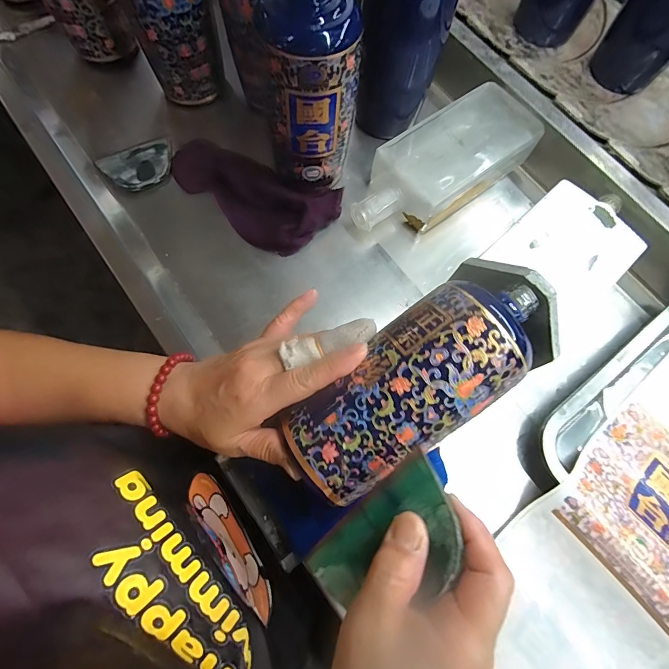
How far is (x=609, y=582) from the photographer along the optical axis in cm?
30.5

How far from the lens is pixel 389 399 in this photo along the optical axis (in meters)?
0.226

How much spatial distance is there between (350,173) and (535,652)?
0.470 m

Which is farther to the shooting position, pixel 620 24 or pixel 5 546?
pixel 620 24

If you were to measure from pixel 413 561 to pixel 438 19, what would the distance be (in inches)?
16.97

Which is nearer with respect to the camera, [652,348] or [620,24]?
[652,348]

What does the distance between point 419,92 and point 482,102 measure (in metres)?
0.069

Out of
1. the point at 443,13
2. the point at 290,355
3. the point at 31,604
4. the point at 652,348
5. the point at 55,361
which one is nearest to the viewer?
the point at 31,604

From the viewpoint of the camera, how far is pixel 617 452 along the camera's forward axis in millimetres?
342

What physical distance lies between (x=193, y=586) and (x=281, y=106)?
35.3 centimetres

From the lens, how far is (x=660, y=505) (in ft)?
1.088

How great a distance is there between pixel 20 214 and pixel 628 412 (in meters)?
1.467

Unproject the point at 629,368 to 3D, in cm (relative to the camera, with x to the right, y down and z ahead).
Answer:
(28.2, 3.3, 36.2)

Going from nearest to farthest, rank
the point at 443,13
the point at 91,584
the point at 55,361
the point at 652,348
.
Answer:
1. the point at 91,584
2. the point at 55,361
3. the point at 443,13
4. the point at 652,348

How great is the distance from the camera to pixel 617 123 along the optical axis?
437 mm

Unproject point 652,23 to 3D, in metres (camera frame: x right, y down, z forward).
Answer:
(0.330, -0.323, 0.393)

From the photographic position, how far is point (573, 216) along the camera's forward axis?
1.228 ft

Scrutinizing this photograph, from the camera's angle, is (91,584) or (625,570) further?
(625,570)

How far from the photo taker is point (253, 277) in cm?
38.8

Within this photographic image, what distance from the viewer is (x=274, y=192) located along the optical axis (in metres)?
0.388

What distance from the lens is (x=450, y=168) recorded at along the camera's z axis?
381 millimetres

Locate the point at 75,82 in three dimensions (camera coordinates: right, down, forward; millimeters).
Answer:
(-329, -320, 481)

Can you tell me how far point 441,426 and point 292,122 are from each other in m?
0.277
